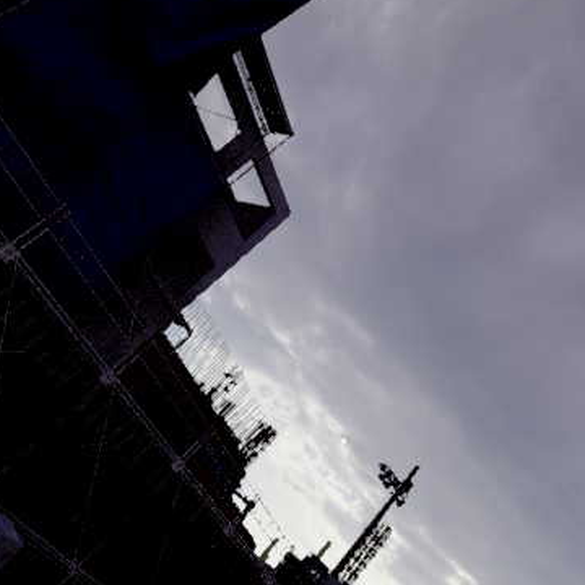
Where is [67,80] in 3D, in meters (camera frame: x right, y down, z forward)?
(-6.59, -6.12, 14.48)

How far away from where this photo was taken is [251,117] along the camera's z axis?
21.8 meters

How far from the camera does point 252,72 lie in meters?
20.6

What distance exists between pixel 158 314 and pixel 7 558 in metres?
14.2

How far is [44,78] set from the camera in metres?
14.0

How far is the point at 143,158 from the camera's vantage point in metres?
16.8

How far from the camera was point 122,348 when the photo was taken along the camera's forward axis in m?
20.0

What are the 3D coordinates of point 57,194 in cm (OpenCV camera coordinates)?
(-720, -298, 1501)

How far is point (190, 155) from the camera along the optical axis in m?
18.1

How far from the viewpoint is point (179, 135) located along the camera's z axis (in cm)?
1756

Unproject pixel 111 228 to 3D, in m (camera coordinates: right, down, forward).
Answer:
(-6.09, -2.12, 16.55)

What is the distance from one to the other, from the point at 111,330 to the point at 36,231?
785cm

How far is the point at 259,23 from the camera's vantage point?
18211mm

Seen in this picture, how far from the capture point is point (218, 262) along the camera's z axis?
22409 mm

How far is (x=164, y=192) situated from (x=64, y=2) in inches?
244

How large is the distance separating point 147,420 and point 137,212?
7244mm
